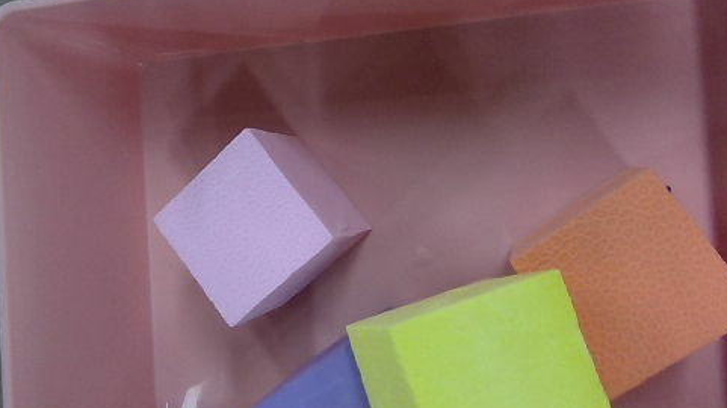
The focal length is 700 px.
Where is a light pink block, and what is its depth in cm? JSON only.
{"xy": [260, 222], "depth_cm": 29.3}
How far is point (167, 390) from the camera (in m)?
0.376
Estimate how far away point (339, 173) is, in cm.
34.8
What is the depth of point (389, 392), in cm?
24.3
